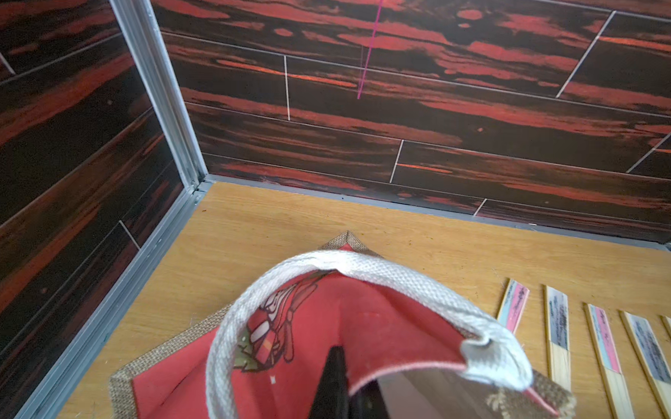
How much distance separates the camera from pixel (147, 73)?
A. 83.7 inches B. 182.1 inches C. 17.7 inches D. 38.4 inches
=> C
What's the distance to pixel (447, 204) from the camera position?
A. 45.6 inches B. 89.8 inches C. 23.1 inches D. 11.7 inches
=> C
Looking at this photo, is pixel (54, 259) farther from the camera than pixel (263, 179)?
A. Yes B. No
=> B
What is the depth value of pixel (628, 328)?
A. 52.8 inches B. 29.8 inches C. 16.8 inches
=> C
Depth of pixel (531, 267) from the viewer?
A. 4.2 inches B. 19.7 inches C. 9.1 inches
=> B
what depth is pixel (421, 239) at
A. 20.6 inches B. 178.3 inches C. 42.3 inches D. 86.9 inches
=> A
